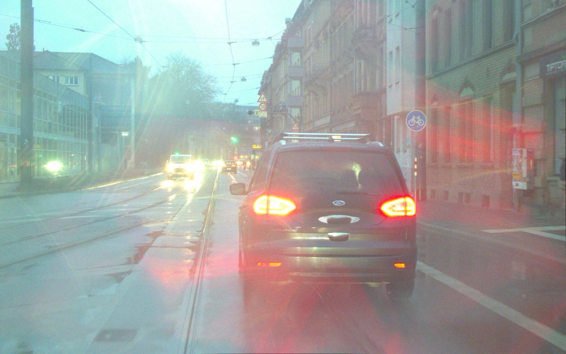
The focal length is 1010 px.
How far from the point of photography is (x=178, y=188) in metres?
9.63

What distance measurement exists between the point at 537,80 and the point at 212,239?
1785 centimetres

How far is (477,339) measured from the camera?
9.42m

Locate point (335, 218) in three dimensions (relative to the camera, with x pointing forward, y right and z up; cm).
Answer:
(959, 52, -43)

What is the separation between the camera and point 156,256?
380 inches

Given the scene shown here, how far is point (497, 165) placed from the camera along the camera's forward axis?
29327 millimetres

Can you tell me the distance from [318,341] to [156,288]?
163 centimetres

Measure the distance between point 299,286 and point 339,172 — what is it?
114 cm

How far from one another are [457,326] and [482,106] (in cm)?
2330

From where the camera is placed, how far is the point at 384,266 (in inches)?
376

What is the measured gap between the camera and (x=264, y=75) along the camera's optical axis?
71514 mm

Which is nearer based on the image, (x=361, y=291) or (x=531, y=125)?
(x=361, y=291)

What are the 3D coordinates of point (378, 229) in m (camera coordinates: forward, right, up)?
(9.69, 0.94, -0.54)

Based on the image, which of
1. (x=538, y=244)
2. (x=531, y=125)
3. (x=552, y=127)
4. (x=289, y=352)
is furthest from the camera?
(x=531, y=125)

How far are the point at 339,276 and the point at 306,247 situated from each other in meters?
0.42

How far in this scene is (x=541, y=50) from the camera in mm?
25343

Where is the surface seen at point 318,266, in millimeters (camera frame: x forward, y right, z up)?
(9538, 352, -870)

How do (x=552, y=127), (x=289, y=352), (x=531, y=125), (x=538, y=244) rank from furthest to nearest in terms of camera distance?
(x=531, y=125) → (x=552, y=127) → (x=538, y=244) → (x=289, y=352)

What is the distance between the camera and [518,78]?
27.6 meters

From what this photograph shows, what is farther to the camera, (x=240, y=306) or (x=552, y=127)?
(x=552, y=127)

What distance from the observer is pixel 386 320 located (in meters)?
9.63

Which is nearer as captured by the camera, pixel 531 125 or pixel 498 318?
pixel 498 318

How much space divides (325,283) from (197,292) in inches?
47.9
